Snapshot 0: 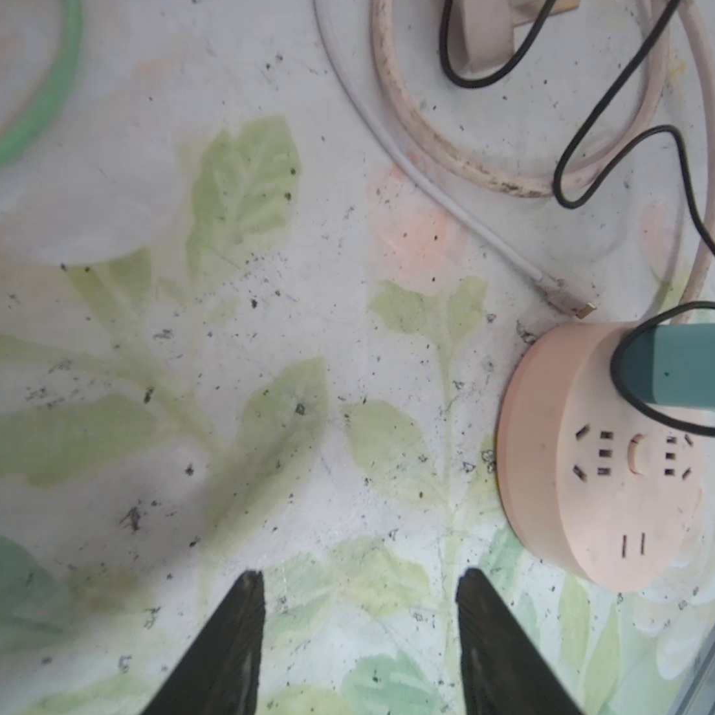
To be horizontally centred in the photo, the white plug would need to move left.
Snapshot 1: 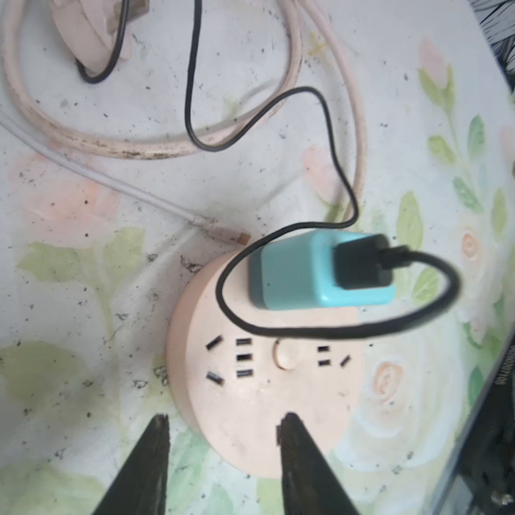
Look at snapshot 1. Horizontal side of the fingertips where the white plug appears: left
